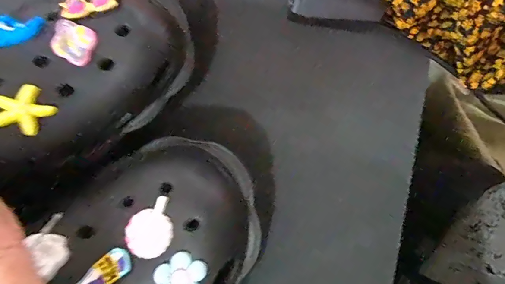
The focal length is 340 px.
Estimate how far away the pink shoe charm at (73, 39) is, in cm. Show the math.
Edge pixels: (54, 28), (97, 44)
Physical span ≈ 2.6 cm
Span in pixels = √((97 - 54)² + (44 - 28)²) = 46 px
Depth = focal length × physical span / span in pixels = 340 × 2.6 / 46 = 19.2 cm
